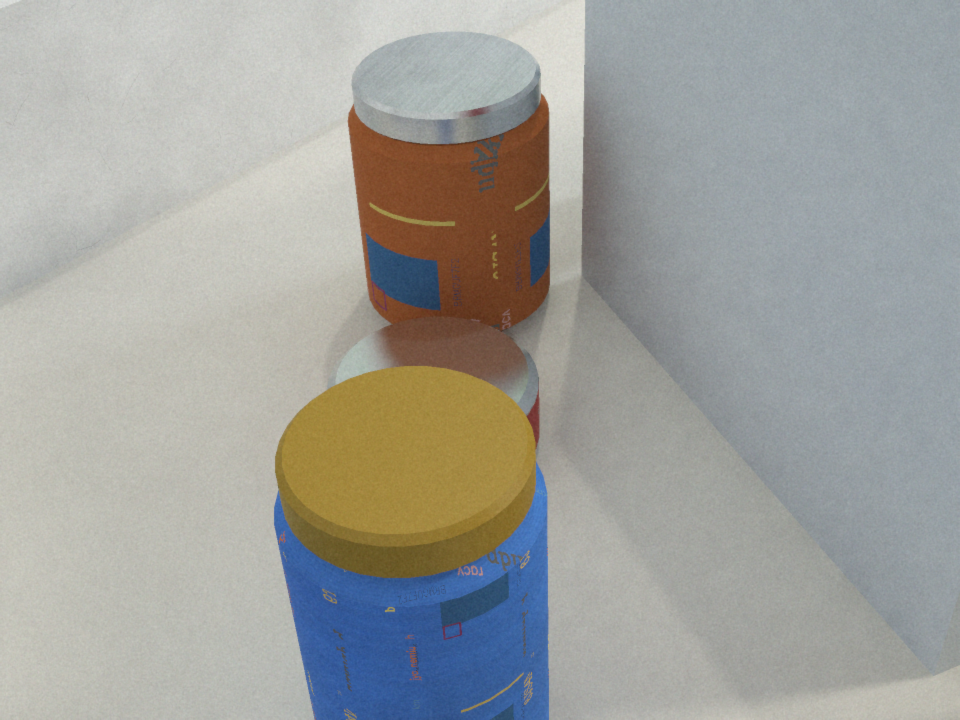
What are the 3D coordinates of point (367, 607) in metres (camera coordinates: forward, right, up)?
(0.300, -0.027, -0.060)

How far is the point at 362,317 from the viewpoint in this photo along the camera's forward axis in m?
0.585

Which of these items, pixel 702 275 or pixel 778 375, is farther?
pixel 702 275

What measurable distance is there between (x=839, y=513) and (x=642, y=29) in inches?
7.73

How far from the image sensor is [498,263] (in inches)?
21.26

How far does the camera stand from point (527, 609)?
0.323 metres

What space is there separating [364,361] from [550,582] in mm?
119

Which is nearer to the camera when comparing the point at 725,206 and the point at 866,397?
the point at 866,397

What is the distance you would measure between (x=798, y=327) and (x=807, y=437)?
0.043m

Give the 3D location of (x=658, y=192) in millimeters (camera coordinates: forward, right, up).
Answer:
(504, 72, 68)

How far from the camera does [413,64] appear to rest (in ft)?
1.739

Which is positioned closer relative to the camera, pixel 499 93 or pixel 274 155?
pixel 499 93

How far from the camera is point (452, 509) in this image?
0.294 meters

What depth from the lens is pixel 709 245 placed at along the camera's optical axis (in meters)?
0.477

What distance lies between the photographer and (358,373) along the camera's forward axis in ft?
1.633

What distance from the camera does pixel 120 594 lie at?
0.459 m

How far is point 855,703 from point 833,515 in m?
0.069

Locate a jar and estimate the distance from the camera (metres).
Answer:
(416,549), 0.290 metres
